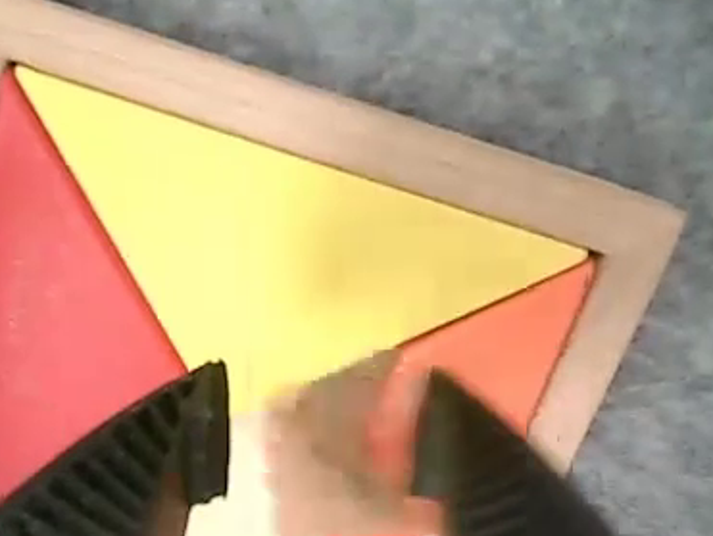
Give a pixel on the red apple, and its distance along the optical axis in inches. no red apple in this image
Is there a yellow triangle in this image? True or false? true
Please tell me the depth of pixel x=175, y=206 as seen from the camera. ~5.5 inches
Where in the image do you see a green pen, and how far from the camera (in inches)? no green pen in view
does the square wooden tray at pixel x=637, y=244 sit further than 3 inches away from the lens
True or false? true
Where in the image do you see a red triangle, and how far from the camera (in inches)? x=14, y=325, 5.7 inches
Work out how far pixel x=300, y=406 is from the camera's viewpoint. ~6.0 inches
